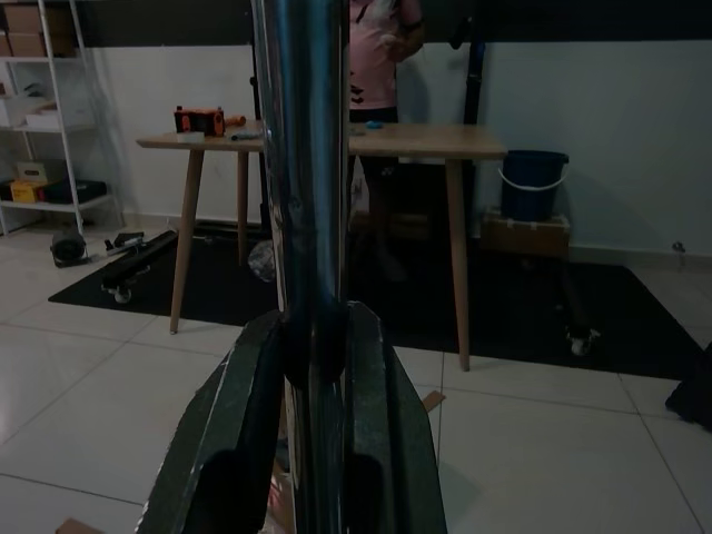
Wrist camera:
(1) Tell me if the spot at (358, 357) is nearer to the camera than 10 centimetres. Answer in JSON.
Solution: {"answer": true}
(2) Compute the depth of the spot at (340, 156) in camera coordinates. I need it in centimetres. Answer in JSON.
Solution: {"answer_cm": 8.7}
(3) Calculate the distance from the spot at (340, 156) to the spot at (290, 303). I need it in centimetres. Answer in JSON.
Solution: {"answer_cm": 3.1}
